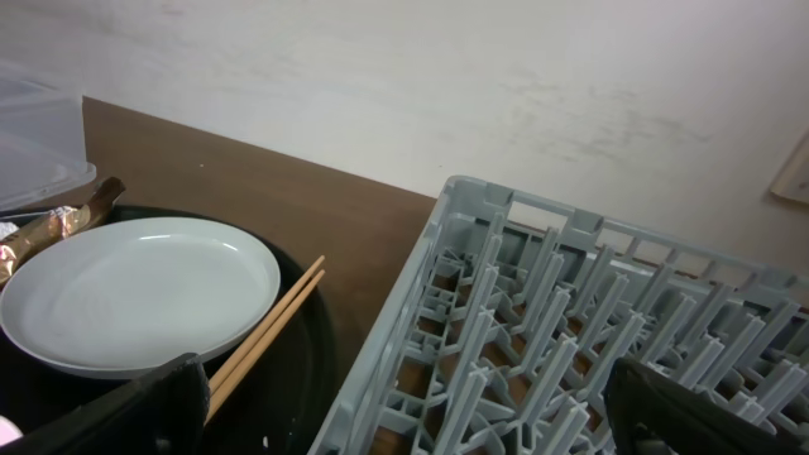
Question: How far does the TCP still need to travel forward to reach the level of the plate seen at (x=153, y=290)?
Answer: 212 mm in the pointing direction.

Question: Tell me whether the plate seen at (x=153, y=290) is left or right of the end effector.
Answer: left

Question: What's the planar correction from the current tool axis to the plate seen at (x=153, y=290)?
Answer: It's 207 mm left and 117 mm down.

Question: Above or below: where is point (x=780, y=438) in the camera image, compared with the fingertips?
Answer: In the camera image, point (x=780, y=438) is below the fingertips.

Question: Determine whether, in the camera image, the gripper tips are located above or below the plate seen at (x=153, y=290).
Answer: The gripper tips appear below the plate seen at (x=153, y=290) in the camera image.

